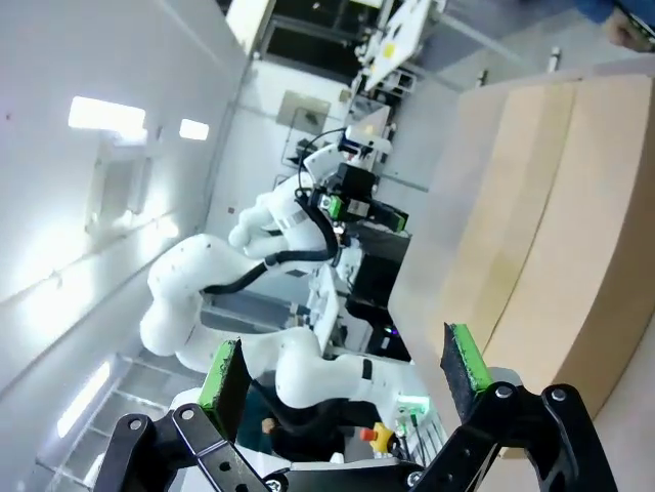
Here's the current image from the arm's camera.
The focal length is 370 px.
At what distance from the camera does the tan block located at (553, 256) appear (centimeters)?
28.3 centimeters.

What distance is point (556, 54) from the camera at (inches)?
59.9 inches.

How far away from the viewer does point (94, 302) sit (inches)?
104.9 inches.

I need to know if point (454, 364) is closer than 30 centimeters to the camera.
Yes.

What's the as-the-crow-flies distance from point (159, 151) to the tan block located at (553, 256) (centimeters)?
365.7 centimeters.

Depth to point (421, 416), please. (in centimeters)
82.8 centimeters.

